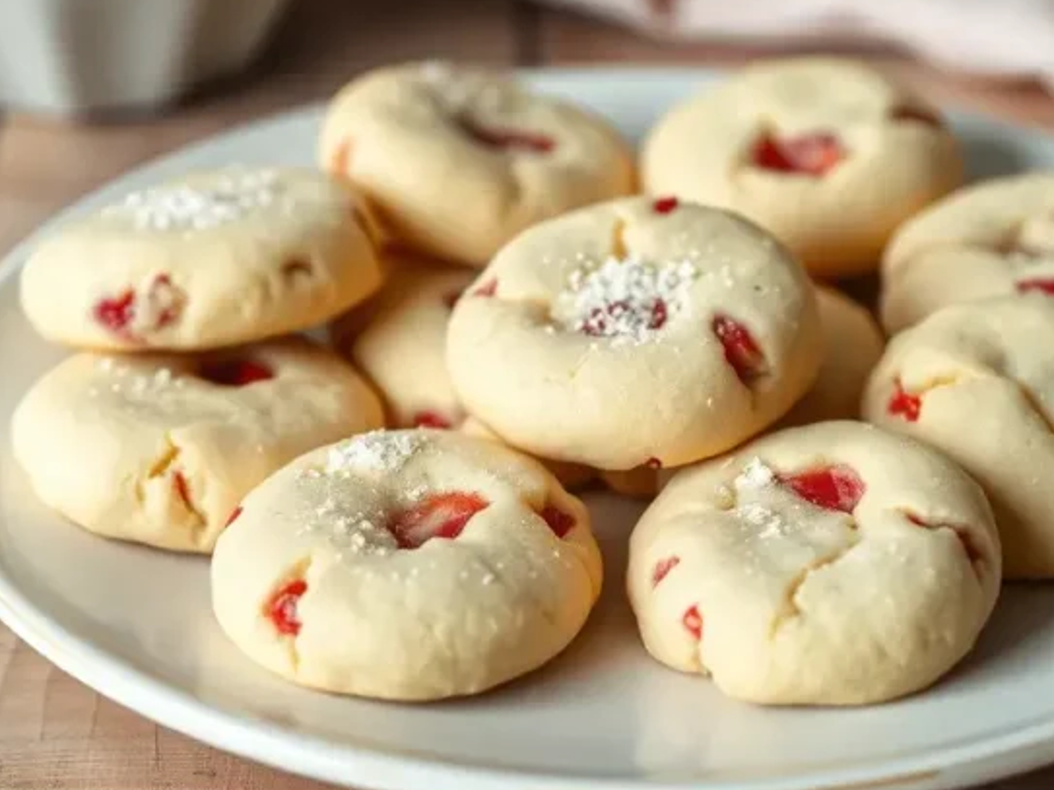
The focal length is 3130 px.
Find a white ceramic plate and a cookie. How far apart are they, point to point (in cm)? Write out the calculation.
White ceramic plate: pixel (610, 676), depth ≈ 52.9 cm
Cookie: pixel (408, 569), depth ≈ 51.9 cm
Difference in the image plane ≈ 3.8 cm
Depth difference = 52.9 - 51.9 = 1.0 cm
Total distance = √(difference in the image plane² + depth difference²) = √(3.8² + 1.0²) = 3.9 cm
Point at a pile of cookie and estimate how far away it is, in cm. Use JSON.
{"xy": [629, 385], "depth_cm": 54.3}
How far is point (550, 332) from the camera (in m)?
0.554
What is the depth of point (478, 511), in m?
0.537
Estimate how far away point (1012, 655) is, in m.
0.532
